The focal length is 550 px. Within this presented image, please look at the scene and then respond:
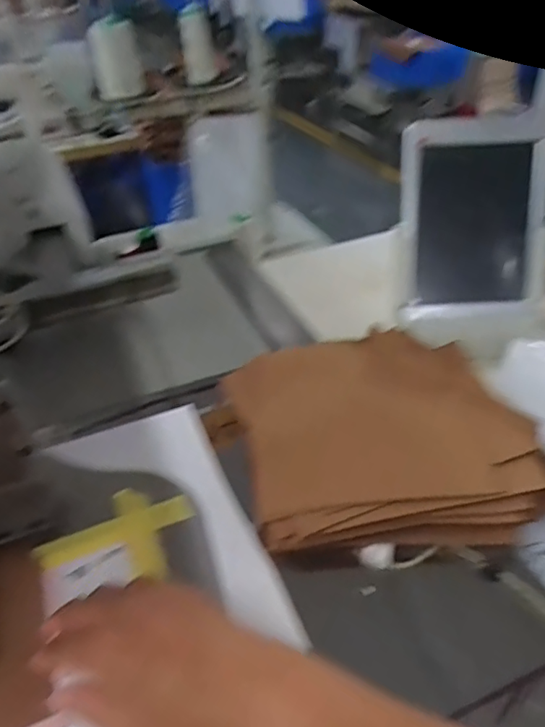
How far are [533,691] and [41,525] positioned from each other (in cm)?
36.8

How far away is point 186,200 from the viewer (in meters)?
1.015

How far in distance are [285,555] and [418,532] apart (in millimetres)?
103

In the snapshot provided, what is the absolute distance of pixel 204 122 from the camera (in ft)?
3.096

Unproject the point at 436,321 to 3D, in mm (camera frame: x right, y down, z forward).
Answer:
(185, -47, 614)

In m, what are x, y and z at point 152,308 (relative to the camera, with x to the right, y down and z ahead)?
(-0.149, -0.067, 0.676)

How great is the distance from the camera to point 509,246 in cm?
67.7

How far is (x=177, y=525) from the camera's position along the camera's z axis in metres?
0.446

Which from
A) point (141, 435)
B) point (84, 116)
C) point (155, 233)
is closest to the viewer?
point (141, 435)

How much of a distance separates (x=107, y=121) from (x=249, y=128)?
1054 mm

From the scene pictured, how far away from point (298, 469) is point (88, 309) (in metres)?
0.330

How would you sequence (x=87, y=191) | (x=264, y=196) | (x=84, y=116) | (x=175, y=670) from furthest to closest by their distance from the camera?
(x=87, y=191), (x=84, y=116), (x=264, y=196), (x=175, y=670)

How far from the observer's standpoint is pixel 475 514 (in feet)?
1.358

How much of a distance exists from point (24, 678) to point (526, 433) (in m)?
0.440

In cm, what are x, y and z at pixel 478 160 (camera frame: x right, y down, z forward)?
(22.7, -22.3, 60.1)

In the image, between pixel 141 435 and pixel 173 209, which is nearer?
pixel 141 435

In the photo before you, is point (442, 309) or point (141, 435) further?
point (442, 309)

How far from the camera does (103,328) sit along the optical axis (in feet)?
2.106

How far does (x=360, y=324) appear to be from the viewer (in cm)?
70.7

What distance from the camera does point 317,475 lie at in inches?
18.00

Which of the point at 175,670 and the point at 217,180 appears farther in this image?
the point at 217,180

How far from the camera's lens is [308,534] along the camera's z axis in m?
0.411

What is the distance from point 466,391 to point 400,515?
0.193 m
